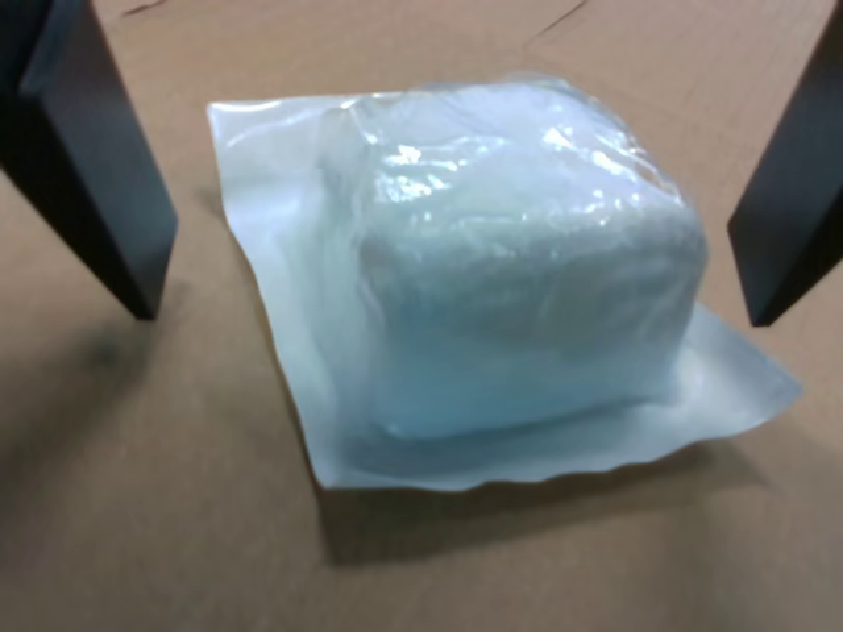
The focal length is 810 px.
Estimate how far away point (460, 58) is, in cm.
20.6
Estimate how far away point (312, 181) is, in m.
0.136
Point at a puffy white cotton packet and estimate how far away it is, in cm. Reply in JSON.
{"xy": [476, 257], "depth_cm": 9.9}
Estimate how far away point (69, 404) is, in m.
0.109
